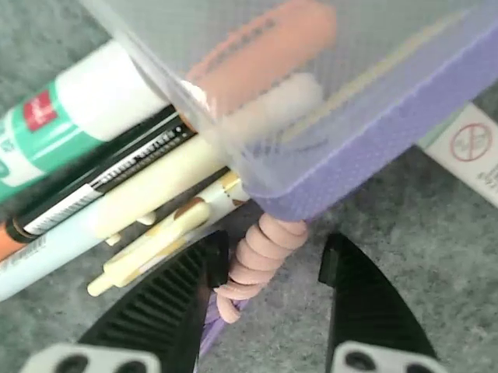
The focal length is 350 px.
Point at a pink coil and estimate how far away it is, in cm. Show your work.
Position in the image: (253, 268)
Endpoints: (237, 248), (271, 277)
Span in the image = sqrt((271 - 237)^2 + (277 - 248)^2) = 45 px
Physical span ≈ 1.5 cm
Distance from the camera = focal length * physical span / span in the image = 350 * 1.5 / 45 = 11.7 cm
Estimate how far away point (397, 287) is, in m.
0.12
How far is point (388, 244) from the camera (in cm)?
11.8
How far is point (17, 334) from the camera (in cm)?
13.9
